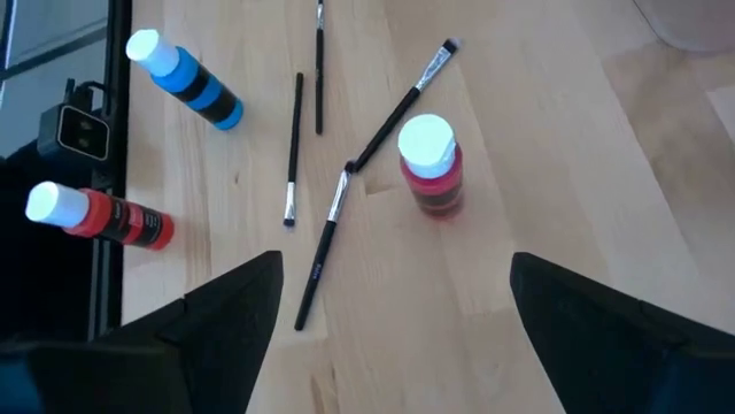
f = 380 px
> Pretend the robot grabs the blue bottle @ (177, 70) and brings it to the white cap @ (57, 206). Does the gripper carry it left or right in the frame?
left
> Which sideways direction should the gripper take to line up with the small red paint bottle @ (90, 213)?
left
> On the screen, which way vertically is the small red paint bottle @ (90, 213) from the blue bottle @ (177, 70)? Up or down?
down
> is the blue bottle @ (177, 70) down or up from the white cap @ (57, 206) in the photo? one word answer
up
